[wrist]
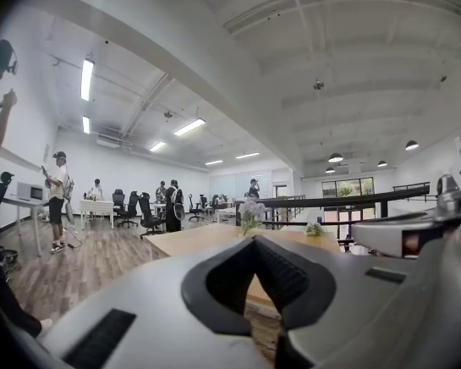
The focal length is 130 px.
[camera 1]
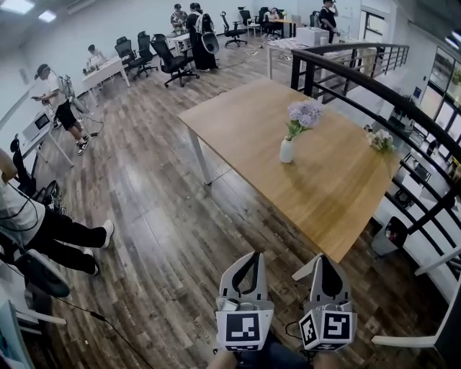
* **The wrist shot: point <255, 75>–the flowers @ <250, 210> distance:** 230 cm.
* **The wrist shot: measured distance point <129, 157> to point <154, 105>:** 258 cm.
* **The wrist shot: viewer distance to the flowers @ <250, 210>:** 61 cm.
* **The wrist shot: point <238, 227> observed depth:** 127 cm.
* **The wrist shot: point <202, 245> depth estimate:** 78 cm.
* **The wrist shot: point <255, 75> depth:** 172 cm.
